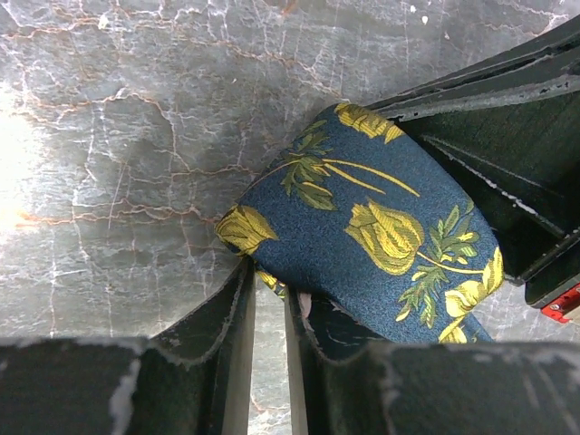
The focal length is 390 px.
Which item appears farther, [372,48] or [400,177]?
[372,48]

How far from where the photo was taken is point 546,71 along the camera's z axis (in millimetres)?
98

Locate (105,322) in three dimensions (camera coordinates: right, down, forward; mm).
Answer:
(-64, 37, 133)

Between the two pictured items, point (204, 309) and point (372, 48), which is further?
point (372, 48)

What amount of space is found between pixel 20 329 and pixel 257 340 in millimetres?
85

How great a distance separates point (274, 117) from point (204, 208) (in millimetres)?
42

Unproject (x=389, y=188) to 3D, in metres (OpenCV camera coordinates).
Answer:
(0.027, -0.008, 0.107)

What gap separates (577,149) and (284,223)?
0.268 feet

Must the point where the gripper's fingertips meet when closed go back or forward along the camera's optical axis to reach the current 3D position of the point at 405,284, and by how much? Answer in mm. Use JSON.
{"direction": "back", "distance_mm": 43}

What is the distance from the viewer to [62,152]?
0.12 metres

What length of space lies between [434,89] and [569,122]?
0.04 meters

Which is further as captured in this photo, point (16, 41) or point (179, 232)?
point (179, 232)

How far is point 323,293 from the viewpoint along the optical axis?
4.12 inches

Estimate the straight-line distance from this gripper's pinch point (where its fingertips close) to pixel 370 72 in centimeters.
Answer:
8.6

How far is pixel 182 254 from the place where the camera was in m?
0.14

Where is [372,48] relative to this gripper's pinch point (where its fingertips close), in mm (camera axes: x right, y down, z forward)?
(41, -85, 5)

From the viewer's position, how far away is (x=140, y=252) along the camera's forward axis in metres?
0.13

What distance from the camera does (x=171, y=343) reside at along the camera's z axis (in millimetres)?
74

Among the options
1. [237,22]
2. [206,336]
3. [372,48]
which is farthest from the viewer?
[372,48]

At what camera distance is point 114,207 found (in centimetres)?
12.6

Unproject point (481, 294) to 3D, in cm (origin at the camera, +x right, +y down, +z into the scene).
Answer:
(5.5, 2.2, 11.5)

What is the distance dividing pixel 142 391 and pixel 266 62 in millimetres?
125

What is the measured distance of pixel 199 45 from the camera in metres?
0.13

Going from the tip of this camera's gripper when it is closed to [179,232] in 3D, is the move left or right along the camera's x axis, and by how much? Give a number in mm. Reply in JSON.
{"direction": "left", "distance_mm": 31}

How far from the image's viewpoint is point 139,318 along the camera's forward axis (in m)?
0.14

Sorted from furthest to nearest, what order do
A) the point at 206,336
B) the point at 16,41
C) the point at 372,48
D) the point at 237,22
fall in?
the point at 372,48, the point at 237,22, the point at 16,41, the point at 206,336
